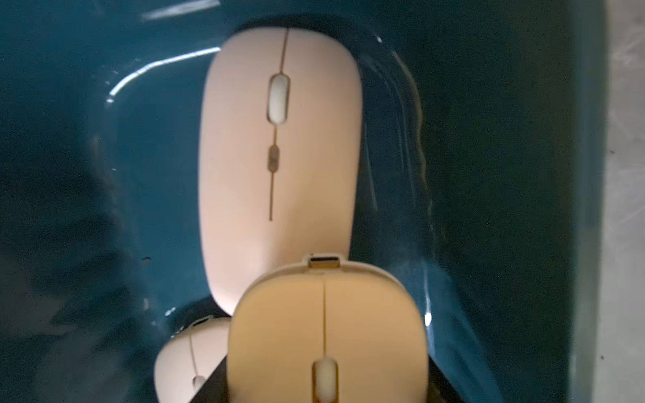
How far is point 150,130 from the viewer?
0.387ft

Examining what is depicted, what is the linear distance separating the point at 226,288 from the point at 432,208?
0.290ft

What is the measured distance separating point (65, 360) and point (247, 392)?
75 millimetres

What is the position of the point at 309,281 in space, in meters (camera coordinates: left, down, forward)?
(0.003, 0.019, 0.068)

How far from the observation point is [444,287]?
12.0 cm

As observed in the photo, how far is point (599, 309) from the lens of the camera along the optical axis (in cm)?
12.9

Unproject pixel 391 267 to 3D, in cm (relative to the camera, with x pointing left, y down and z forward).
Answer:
(-3.1, 2.8, 12.4)

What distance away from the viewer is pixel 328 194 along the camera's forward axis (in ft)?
0.319

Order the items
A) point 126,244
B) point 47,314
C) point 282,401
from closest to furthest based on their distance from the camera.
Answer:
point 282,401 < point 47,314 < point 126,244

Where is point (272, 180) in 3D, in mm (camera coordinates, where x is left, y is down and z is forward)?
(17, -7, 96)

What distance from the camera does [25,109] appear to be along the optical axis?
0.288 feet

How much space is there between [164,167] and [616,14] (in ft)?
0.615

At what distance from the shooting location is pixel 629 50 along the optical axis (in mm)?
108

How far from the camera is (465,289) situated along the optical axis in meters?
0.111

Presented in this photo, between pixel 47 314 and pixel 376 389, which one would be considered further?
pixel 47 314

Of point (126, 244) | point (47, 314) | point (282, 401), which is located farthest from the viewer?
point (126, 244)

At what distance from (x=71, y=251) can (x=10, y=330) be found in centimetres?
2.7

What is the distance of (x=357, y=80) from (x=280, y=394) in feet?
0.307

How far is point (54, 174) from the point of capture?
0.098 m

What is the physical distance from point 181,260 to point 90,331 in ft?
0.132

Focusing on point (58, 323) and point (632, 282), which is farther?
point (632, 282)

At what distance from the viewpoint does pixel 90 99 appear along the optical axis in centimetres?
10.5

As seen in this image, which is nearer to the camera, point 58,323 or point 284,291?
point 284,291
